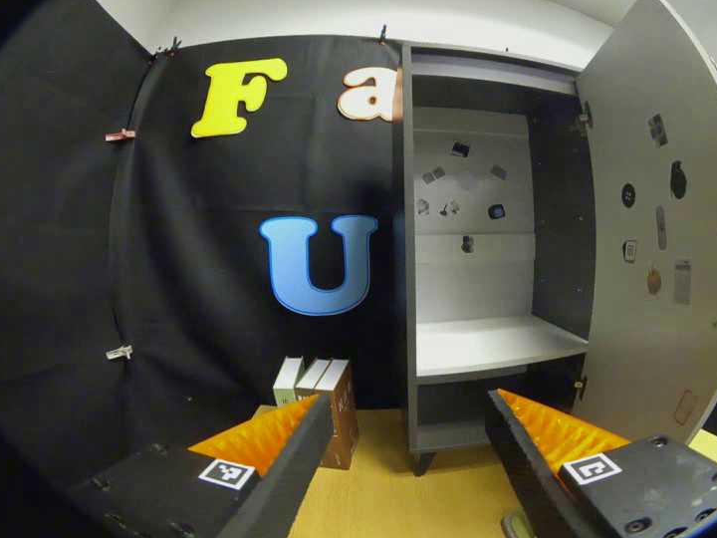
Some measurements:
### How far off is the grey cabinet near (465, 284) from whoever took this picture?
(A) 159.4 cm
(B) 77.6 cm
B

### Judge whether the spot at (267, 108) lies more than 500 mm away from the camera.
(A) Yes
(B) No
A

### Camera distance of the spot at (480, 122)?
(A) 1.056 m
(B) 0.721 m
B

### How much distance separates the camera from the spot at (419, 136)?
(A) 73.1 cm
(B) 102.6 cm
A

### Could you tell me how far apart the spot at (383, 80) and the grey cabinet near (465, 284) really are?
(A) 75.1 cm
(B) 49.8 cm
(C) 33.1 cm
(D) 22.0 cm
A

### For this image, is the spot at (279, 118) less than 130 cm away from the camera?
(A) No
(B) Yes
B

